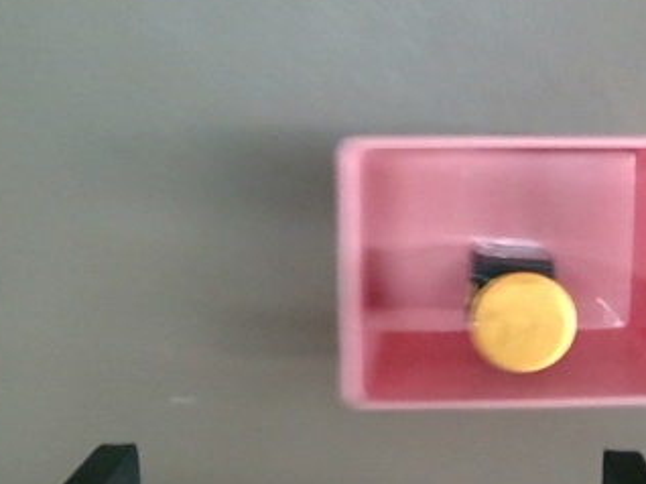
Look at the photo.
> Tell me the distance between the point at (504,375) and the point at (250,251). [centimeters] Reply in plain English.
approx 13.2 cm
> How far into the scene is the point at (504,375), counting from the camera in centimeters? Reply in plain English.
34.1 cm from the camera.
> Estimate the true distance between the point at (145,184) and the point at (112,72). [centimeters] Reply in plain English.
They're about 5.3 cm apart.
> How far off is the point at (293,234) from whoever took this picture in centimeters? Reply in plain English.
38.1 cm, roughly.
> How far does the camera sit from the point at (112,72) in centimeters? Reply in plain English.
Maybe 37.2 cm.
